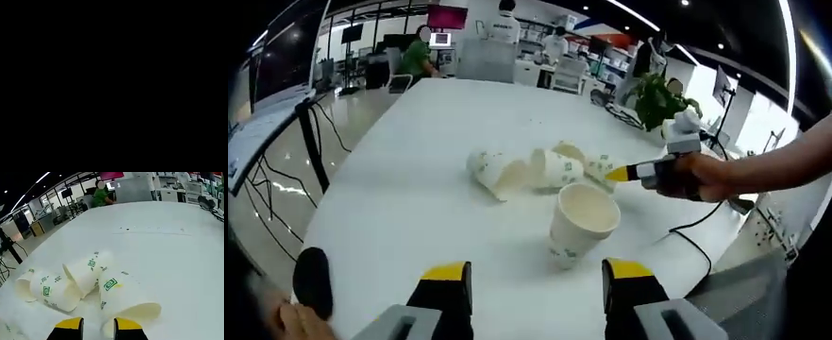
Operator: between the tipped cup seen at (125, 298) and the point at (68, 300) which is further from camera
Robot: the point at (68, 300)
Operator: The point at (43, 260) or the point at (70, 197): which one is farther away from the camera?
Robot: the point at (70, 197)
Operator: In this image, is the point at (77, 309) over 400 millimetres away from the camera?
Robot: no
